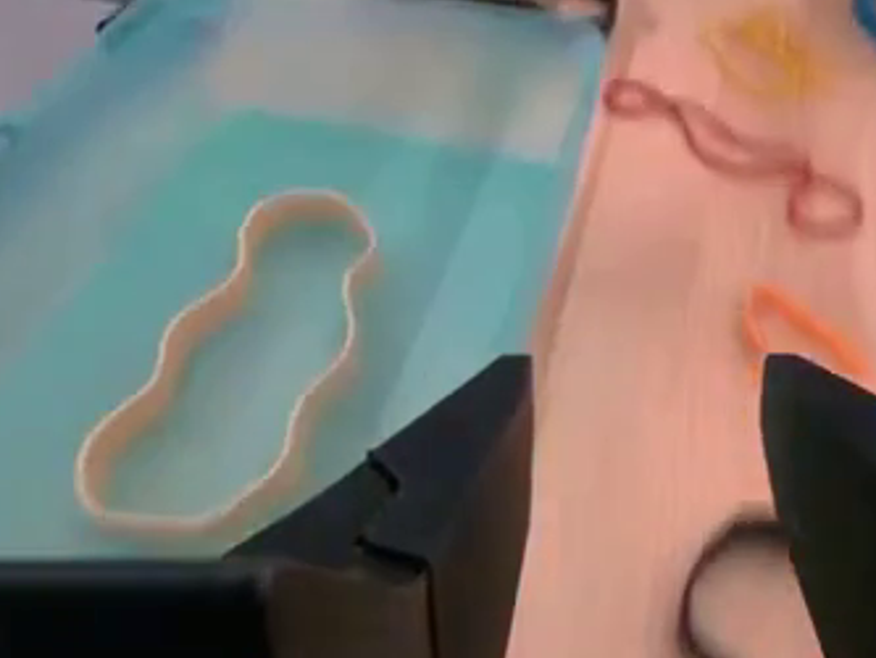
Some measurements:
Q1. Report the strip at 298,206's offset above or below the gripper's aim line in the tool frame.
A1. 4.9 centimeters down

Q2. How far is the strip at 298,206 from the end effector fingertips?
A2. 25.6 centimeters

